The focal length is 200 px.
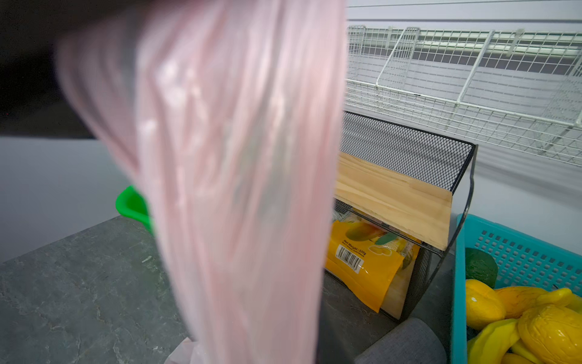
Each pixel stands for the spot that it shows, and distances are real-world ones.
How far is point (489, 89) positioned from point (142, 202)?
2.299ft

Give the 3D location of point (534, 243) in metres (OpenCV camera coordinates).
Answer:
(0.430, 0.114, 0.364)

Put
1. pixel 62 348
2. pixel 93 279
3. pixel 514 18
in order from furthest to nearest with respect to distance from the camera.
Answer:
pixel 93 279 > pixel 514 18 > pixel 62 348

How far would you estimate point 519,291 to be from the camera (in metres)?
0.344

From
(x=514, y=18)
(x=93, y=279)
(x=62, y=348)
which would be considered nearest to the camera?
(x=62, y=348)

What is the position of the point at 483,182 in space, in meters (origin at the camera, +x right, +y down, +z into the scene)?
(0.390, 0.014, 0.419)

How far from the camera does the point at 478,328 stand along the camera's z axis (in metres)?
0.311

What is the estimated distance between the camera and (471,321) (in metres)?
0.312

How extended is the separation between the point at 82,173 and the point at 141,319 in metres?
0.324

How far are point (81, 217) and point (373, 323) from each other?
2.055 feet

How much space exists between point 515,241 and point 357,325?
0.330m

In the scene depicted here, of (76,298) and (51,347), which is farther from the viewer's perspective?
(76,298)

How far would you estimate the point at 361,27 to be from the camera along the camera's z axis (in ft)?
1.468

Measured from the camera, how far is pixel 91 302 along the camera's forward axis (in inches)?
12.98

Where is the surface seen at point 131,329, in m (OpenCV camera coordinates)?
(-0.243, 0.216, 0.304)

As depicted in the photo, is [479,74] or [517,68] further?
[479,74]

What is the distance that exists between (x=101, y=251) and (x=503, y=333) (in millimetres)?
677

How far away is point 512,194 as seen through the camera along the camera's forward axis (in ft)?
1.300

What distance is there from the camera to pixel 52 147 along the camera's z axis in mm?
390

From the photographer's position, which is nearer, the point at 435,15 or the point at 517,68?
the point at 517,68

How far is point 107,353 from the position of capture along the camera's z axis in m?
0.280

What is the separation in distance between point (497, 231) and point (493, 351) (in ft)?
0.722

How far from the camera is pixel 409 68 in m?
0.432
